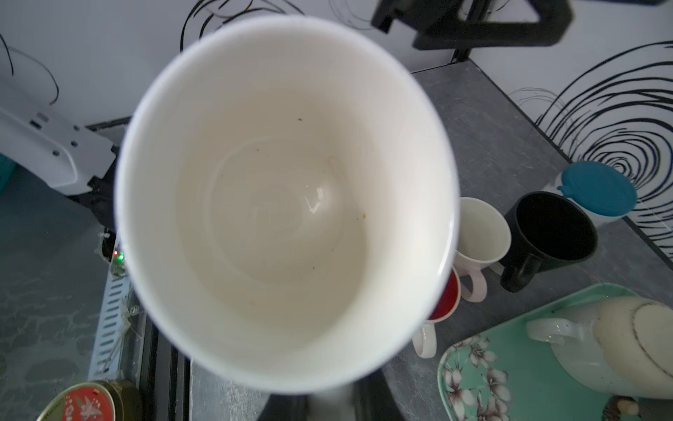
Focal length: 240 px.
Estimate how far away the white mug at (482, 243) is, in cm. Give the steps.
Actual size ≈ 11.8 cm
Opposite edges: (477, 302), (487, 203)
Size in pixels = √((487 - 477)² + (302 - 203)²) = 100 px
Depth = focal length × actual size / size in pixels = 240 × 11.8 / 100 = 28.3 cm
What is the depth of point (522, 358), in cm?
29.9
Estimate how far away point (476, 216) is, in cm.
31.1
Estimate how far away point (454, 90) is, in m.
0.563
